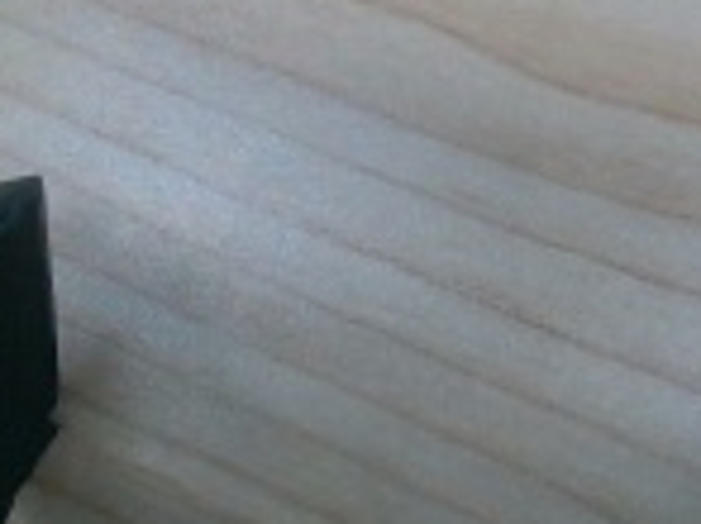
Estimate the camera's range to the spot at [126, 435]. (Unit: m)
About 0.102 meters from the camera.

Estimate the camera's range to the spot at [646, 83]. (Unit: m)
About 0.117 meters from the camera.

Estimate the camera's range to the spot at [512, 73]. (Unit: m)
About 0.117 meters from the camera.

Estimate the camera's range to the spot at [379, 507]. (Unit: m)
About 0.098 meters from the camera.

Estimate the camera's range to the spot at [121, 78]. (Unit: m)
About 0.118 meters from the camera.

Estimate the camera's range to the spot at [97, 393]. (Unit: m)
About 0.103 meters from the camera.

